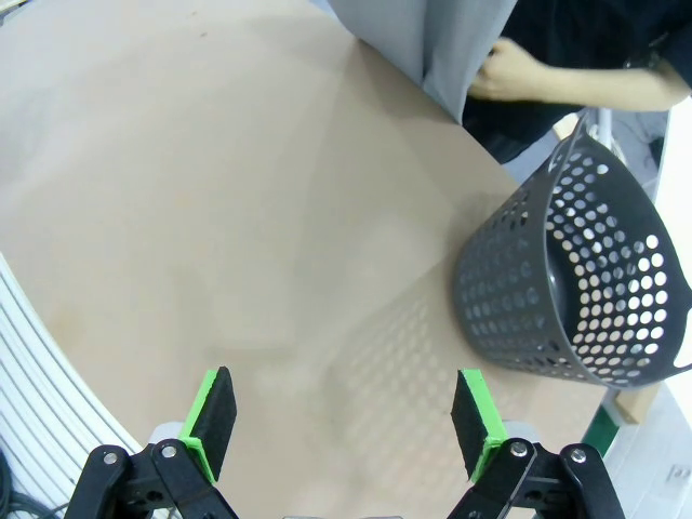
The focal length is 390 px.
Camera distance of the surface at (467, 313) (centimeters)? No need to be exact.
43 cm

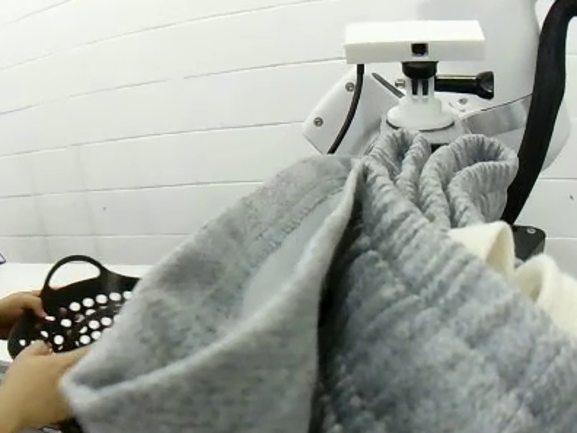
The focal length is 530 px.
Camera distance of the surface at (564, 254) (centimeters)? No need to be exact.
159 cm

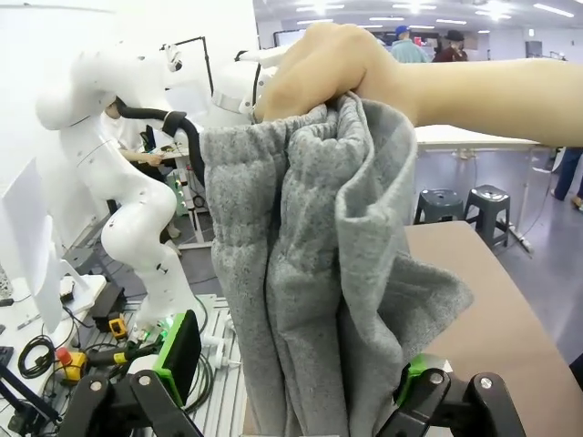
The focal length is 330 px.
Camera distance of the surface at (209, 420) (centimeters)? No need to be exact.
61 cm

